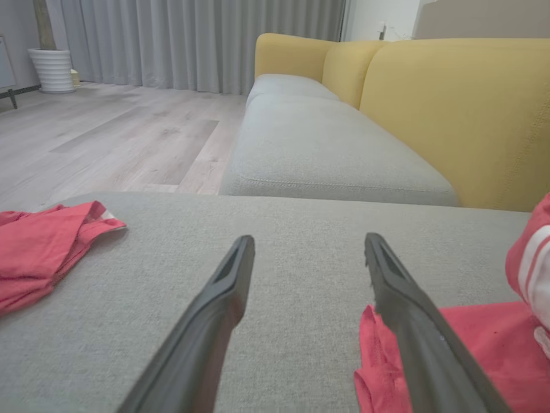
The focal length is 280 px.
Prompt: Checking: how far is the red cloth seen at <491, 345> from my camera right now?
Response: Around 0.18 metres.

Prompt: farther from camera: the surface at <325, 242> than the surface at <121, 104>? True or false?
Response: False.

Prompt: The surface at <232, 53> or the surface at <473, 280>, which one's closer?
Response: The surface at <473, 280>.

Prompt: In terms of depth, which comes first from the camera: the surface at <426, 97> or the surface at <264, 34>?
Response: The surface at <426, 97>.

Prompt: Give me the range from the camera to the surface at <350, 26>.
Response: Around 2.81 metres.

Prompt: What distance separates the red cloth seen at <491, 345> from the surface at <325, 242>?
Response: Around 0.19 metres.

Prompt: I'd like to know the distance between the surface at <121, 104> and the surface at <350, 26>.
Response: Around 2.30 metres.

